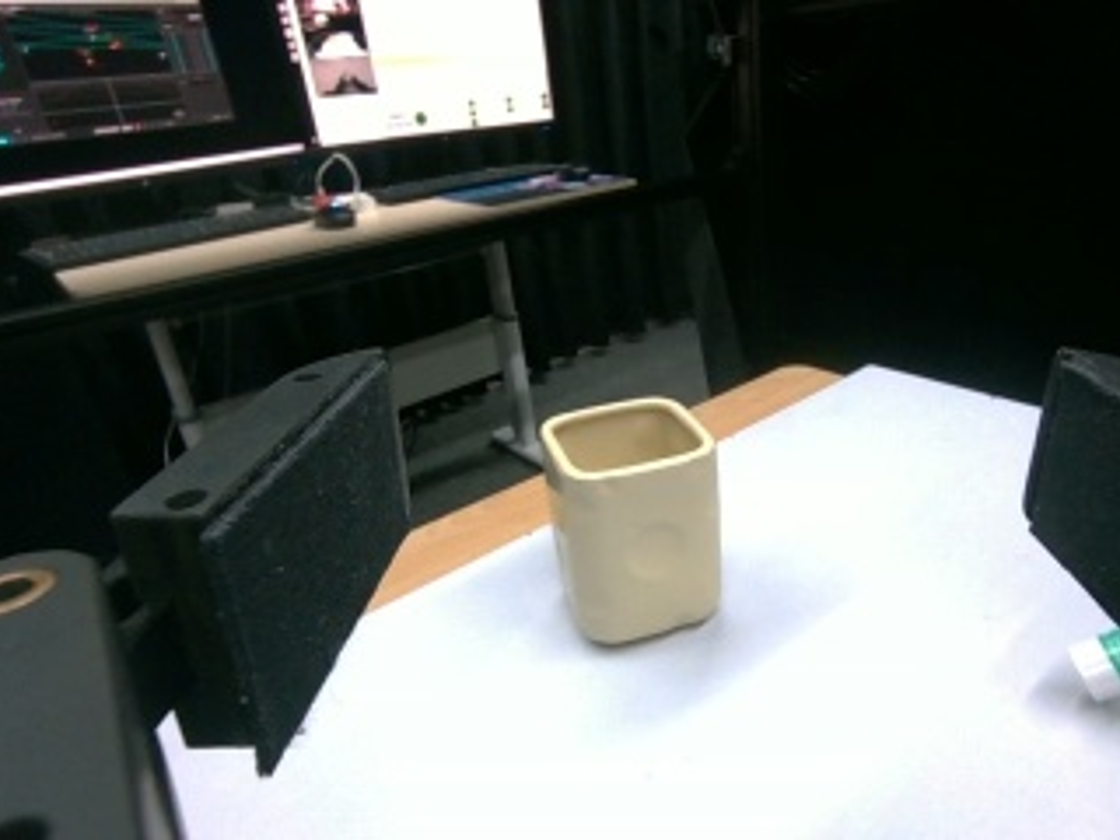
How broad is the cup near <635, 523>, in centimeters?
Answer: 8.6 centimeters
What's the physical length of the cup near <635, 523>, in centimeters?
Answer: 12.9 centimeters
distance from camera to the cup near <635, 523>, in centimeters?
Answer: 37.4 centimeters
